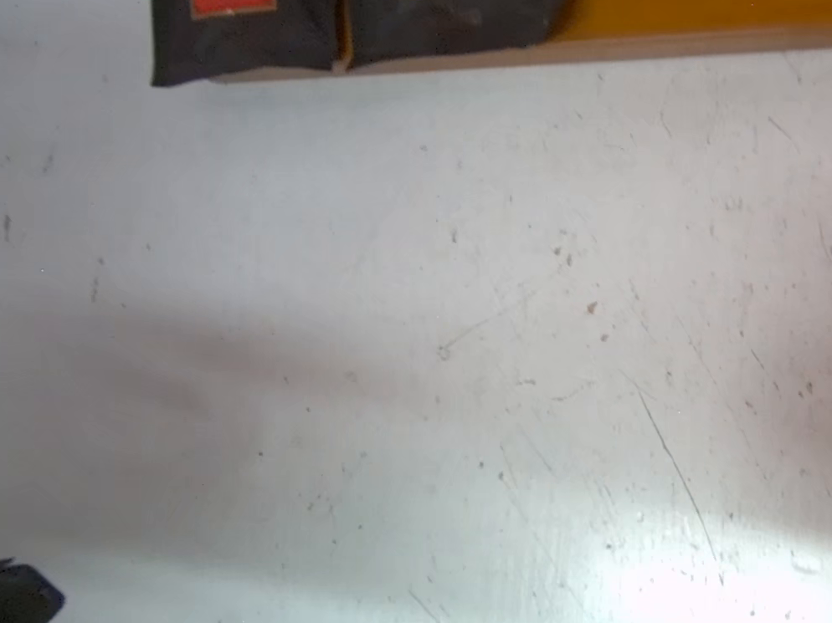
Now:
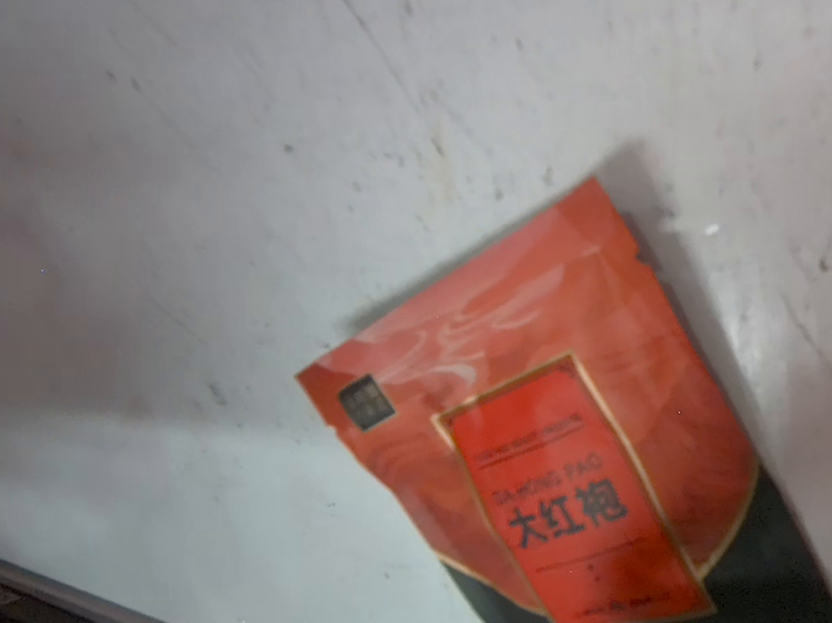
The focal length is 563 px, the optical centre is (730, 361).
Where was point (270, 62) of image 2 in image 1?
[622, 504]
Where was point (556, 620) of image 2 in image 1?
out of view
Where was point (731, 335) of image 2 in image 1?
out of view
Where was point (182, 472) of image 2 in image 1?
out of view
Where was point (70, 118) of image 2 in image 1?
[420, 470]
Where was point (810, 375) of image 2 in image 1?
out of view
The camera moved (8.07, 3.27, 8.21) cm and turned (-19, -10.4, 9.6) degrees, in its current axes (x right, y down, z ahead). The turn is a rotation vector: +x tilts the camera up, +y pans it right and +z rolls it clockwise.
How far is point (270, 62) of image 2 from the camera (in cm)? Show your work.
Same point in image 1: (622, 504)
Lens distortion: small, but non-square pixels can throw off triangulation
Depth by eye ≈ 9.7 cm
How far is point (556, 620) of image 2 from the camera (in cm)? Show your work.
Same point in image 1: out of view, so can't triangulate
Depth by eye ≈ 10.8 cm
